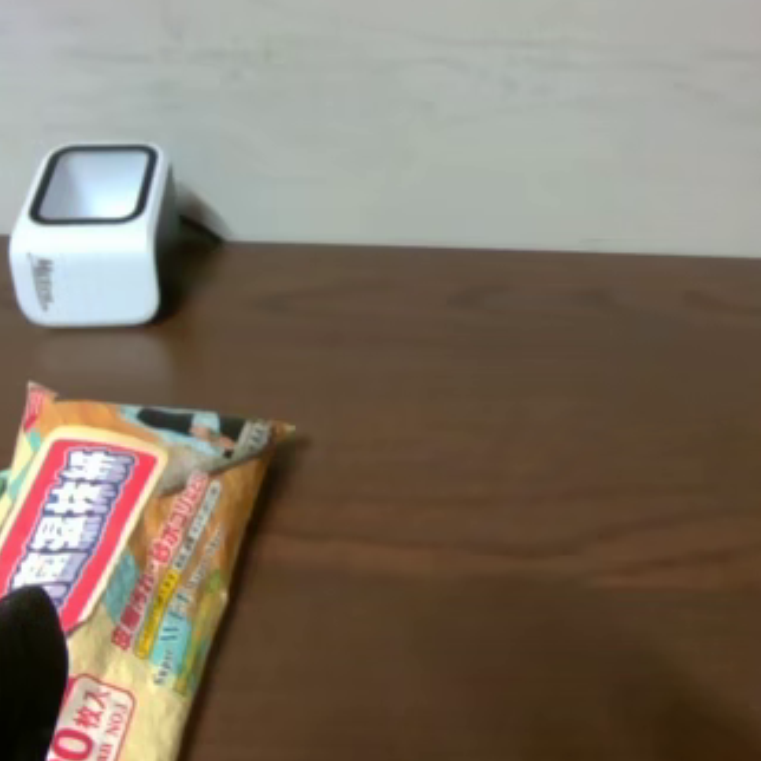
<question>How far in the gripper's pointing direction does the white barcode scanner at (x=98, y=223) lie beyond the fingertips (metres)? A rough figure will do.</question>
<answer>0.39</answer>
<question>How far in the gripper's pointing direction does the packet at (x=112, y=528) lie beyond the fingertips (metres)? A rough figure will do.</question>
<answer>0.15</answer>
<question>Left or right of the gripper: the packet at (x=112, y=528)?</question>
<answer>left</answer>
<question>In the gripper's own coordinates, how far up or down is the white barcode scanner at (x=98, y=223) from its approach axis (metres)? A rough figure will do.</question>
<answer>0.04 down</answer>
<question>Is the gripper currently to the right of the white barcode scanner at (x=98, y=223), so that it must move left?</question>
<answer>yep</answer>
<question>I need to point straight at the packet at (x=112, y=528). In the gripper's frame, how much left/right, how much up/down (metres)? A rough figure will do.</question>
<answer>0.12 left / 0.09 down</answer>
